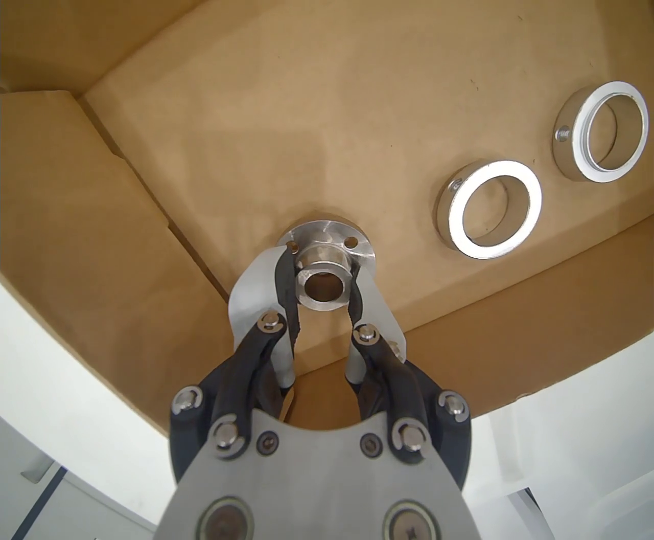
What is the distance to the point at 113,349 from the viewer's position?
0.088 metres

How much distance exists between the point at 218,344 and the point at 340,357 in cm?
8.3

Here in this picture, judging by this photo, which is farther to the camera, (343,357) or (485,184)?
(343,357)

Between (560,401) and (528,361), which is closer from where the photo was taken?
(528,361)

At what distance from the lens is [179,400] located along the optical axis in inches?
2.68

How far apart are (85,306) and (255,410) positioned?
75mm

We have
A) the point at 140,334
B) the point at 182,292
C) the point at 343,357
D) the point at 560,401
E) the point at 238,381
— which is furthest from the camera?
the point at 560,401

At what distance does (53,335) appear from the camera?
8.0 centimetres

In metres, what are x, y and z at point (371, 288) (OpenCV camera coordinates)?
(0.025, 0.007, 0.114)

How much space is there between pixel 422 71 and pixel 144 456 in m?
0.348

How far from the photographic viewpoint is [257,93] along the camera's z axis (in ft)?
0.363

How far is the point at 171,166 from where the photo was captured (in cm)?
12.2

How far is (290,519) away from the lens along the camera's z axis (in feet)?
0.150

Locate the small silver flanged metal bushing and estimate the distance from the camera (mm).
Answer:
[320,252], 124 mm

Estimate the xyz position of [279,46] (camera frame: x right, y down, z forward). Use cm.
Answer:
(-1.8, -10.1, 10.4)

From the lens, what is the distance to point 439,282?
0.489ft

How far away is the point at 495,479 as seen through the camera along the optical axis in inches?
10.12

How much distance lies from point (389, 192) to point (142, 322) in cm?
13.1
